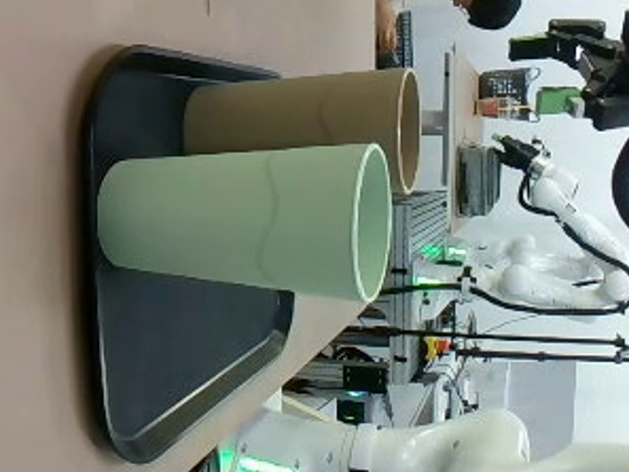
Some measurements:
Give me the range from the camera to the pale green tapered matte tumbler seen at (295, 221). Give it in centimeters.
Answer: Around 37 centimeters
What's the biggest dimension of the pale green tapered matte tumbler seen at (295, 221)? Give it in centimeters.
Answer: Around 17 centimeters
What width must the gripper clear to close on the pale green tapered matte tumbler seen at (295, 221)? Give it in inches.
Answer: Around 3 inches
